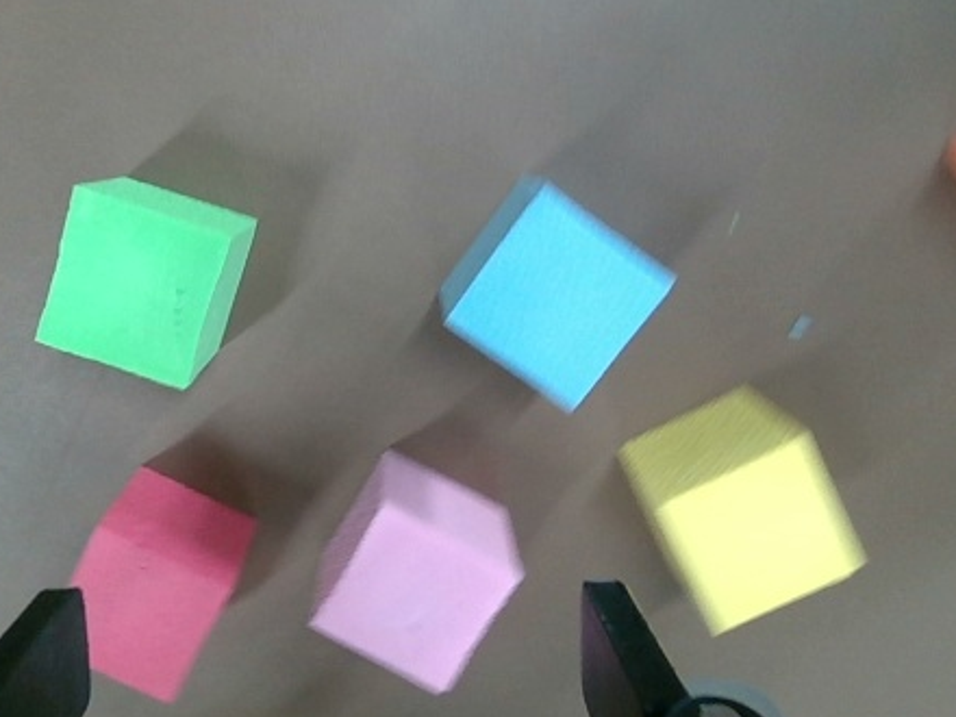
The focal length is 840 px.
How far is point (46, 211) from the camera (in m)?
0.357
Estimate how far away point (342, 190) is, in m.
0.354
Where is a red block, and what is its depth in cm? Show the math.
Location: (164, 552)
Edges: (85, 549), (219, 616)
Size in the image = sqrt((219 - 85)^2 + (616 - 549)^2) = 150 px
Real size: about 5.9 cm
Depth = focal length * real size / size in the image = 840 * 5.9 / 150 = 33.0 cm
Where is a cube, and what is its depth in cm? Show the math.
Location: (550, 292)
Edges: (500, 362), (602, 224)
Size in the image = sqrt((602 - 500)^2 + (362 - 224)^2) = 172 px
Real size: about 6.1 cm
Depth = focal length * real size / size in the image = 840 * 6.1 / 172 = 29.8 cm
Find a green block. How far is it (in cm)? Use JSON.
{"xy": [151, 268], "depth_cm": 30.3}
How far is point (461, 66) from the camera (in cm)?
34.3
